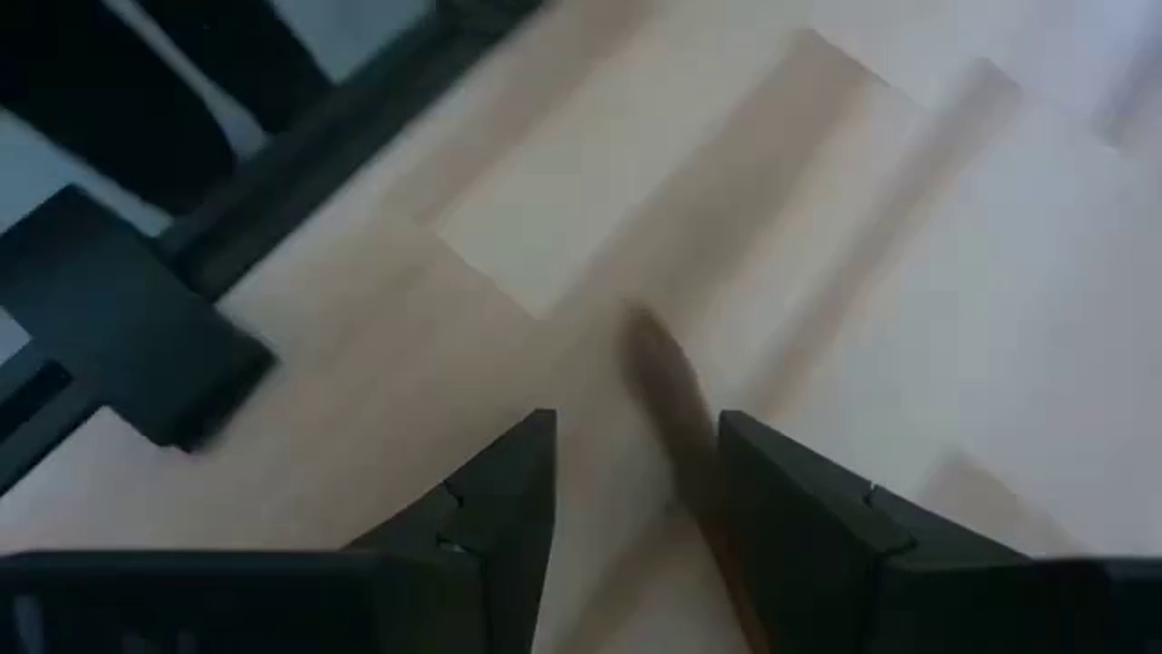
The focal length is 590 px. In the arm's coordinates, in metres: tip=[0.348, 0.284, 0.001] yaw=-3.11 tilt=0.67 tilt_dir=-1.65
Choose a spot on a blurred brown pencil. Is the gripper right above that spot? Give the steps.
Blurred brown pencil: at (670, 393)
Spot straight below the gripper: (627, 438)
Gap right in the picture ~ 0.009 m
Gap up in the picture ~ 0.010 m
Picture right, in the arm's axes = (cos(yaw), sin(yaw)) = (cos(-3.11), sin(-3.11)) = (-1.000, -0.032)
Picture up, in the arm's axes = (-sin(yaw), cos(yaw)) = (0.032, -1.000)
Move = gap right * picture right + gap up * picture up = 0.009 * (-1.000, -0.032) + 0.010 * (0.032, -1.000) = (-0.009, -0.010) m
Goal = tip + move = (0.348, 0.284) + (-0.009, -0.010) = (0.339, 0.274) m
Distance to move = sqrt((-0.009)**2 + (-0.010)**2) = 0.013 m
Lined up (within 0.02 m)? 0.013 < 0.02, so yes
